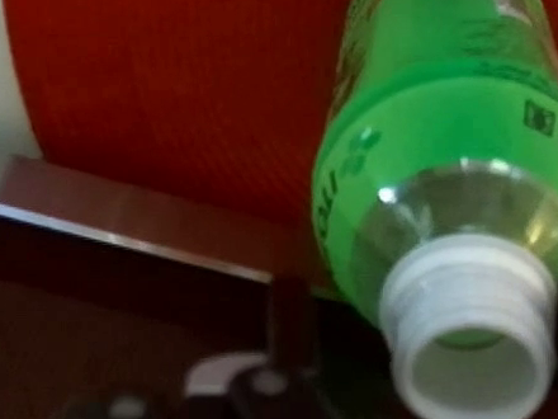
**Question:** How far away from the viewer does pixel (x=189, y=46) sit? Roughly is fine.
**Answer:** I'd estimate 36 centimeters.

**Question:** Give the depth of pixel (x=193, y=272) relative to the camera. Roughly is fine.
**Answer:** 31 centimeters.

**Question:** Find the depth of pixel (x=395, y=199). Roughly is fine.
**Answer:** It's 18 centimeters away.

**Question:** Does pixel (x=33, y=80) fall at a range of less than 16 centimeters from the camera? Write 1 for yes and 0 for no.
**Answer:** 0

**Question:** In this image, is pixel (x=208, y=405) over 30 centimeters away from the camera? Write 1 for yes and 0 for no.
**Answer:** 0

